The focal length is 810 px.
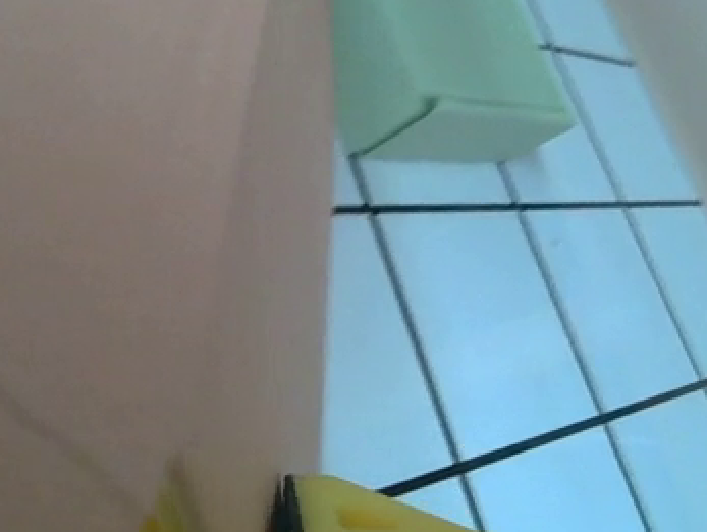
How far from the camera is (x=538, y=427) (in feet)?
1.090

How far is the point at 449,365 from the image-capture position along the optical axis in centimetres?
31.0

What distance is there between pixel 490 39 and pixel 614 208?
0.479ft

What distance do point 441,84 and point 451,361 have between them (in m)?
0.104

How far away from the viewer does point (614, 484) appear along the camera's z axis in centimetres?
35.1

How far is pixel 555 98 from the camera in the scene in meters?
0.363

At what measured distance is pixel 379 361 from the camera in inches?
11.28

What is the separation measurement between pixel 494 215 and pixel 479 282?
0.041 meters

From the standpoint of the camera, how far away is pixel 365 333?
28.7 cm

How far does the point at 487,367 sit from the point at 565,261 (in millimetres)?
94

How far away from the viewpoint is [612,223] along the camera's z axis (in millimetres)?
442

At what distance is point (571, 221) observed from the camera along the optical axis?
0.415m

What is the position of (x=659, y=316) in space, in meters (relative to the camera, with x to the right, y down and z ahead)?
(0.153, 0.025, 0.435)

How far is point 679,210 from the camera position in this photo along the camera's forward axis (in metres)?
0.502

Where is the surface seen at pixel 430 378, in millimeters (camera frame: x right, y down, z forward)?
(27, 40, 301)

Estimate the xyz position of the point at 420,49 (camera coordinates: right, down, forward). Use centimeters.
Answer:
(2.5, -8.1, 30.6)
